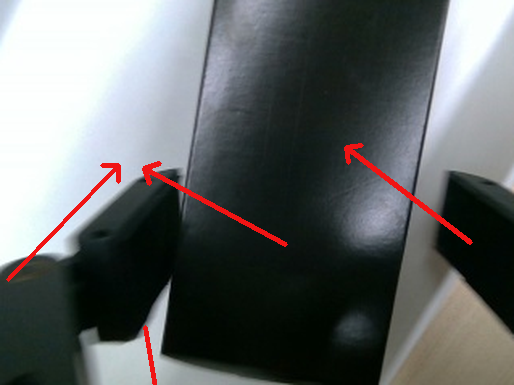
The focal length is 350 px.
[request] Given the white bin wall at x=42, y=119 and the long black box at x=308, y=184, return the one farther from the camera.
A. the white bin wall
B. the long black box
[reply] A
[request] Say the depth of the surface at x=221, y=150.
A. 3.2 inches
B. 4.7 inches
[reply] A
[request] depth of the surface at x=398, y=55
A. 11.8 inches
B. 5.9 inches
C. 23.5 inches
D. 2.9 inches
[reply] D
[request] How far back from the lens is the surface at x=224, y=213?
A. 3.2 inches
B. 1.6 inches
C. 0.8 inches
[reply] A
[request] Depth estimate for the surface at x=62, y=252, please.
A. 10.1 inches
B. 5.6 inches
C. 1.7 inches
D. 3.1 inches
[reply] B
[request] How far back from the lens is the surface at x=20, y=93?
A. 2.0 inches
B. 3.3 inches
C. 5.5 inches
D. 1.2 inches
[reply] C
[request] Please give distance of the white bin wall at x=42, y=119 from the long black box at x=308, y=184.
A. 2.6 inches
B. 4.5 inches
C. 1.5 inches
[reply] B
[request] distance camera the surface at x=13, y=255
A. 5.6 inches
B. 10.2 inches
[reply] A
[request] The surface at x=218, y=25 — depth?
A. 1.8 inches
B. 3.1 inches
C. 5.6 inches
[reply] B
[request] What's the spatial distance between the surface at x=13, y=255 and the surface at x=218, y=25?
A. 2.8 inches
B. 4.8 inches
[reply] B
